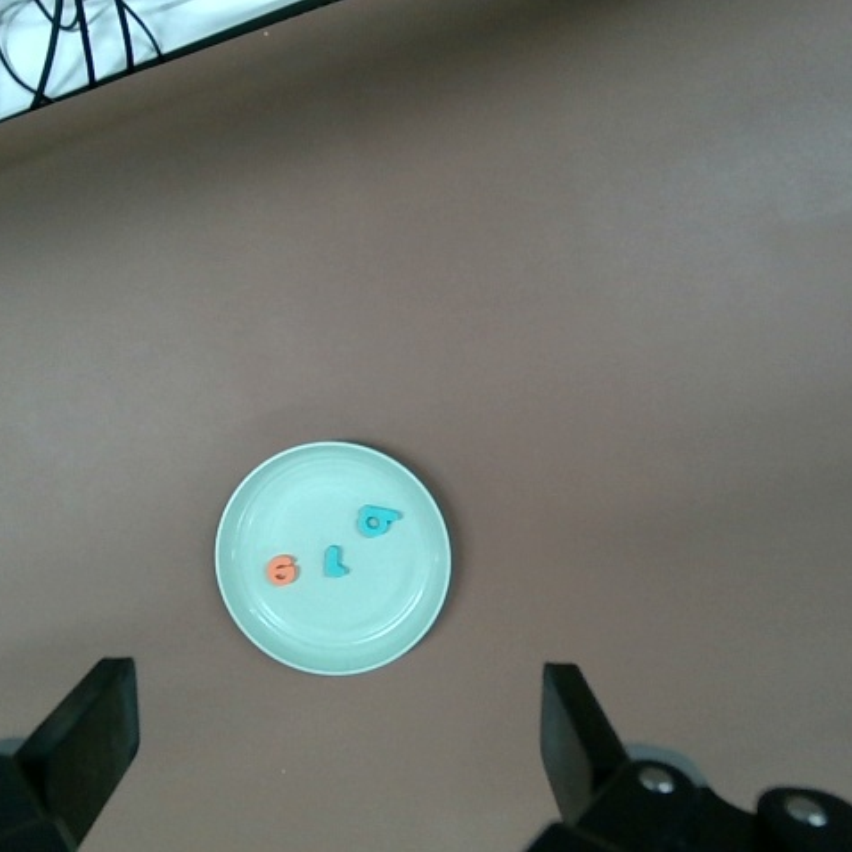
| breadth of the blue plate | 199 mm |
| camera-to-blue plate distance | 595 mm |
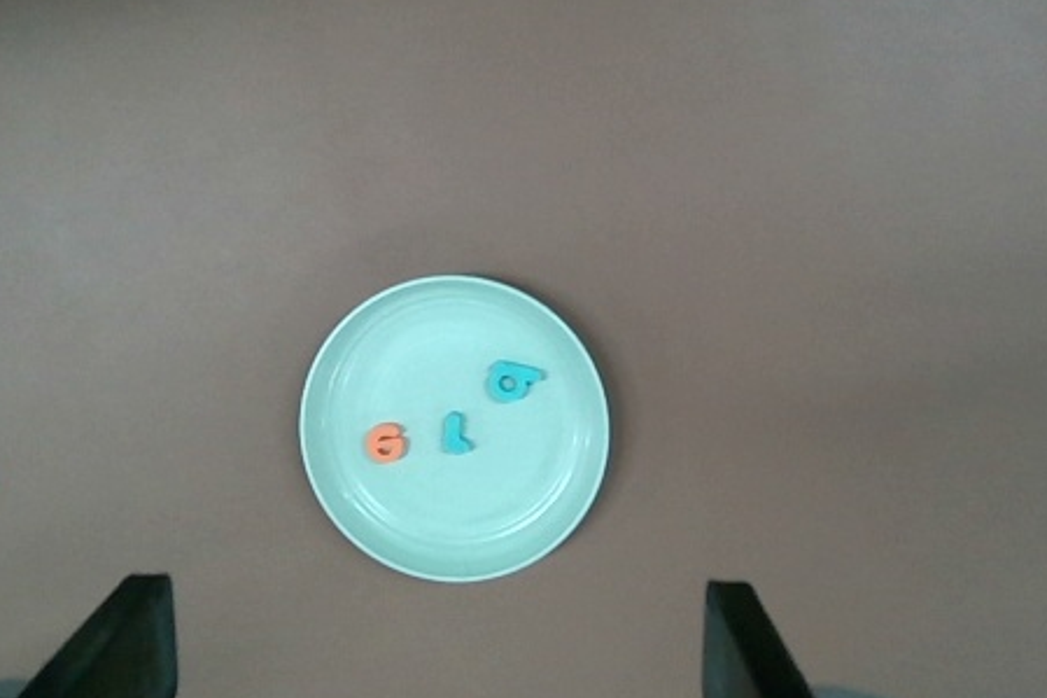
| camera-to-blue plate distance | 593 mm |
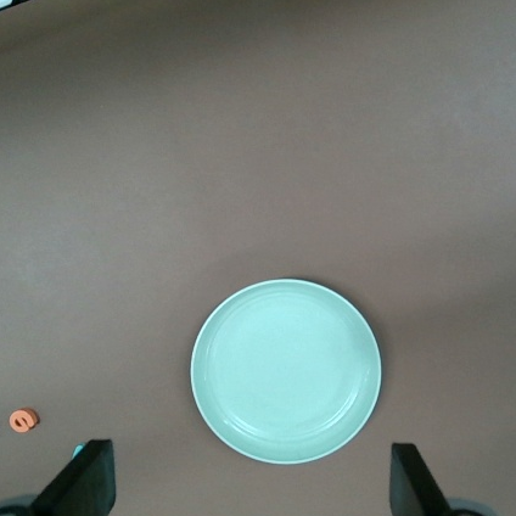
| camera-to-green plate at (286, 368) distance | 510 mm |
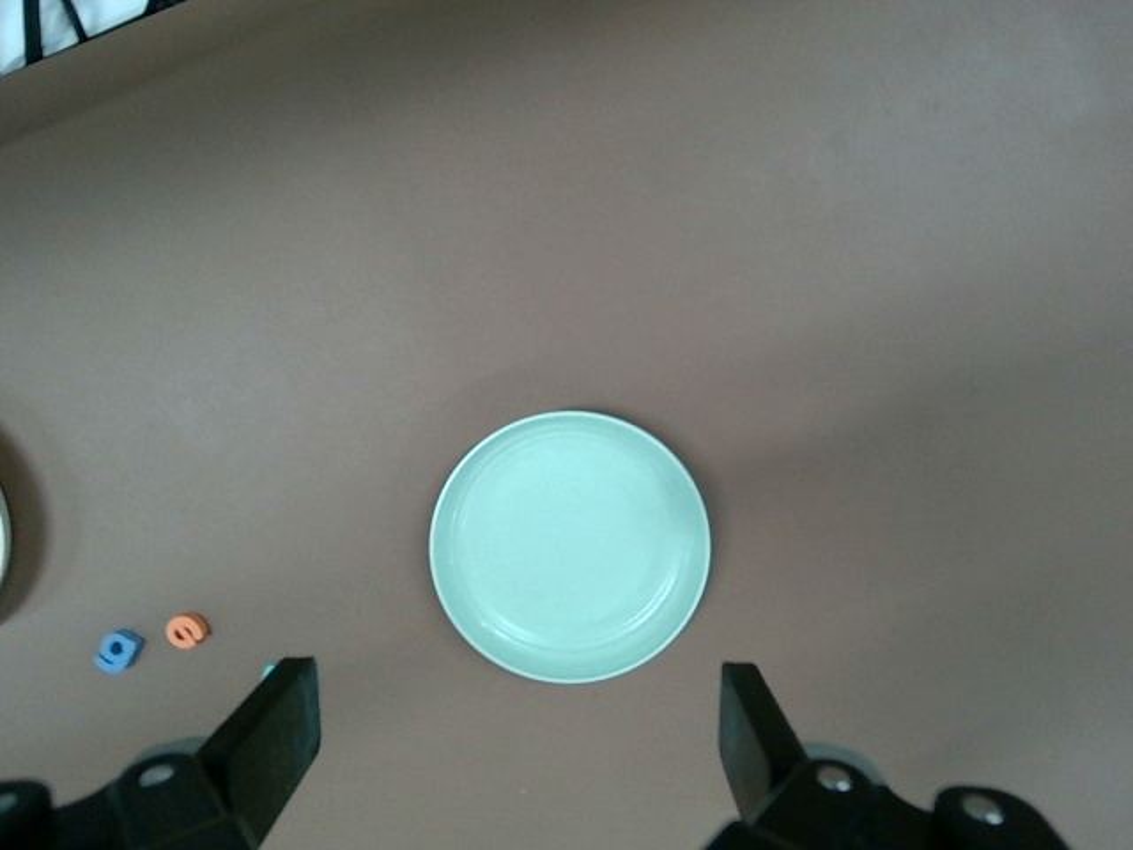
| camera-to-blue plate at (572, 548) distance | 505 mm |
